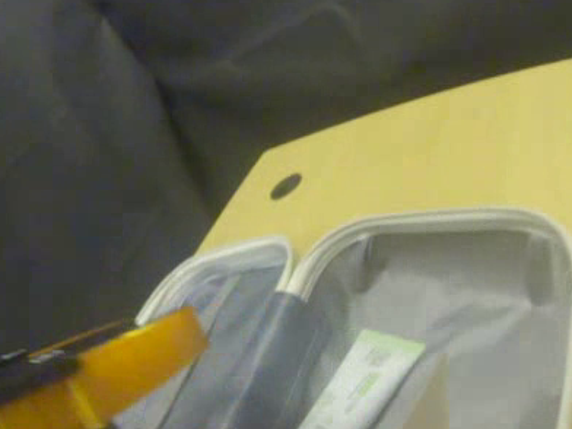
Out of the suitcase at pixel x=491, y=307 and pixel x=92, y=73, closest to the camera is the suitcase at pixel x=491, y=307.
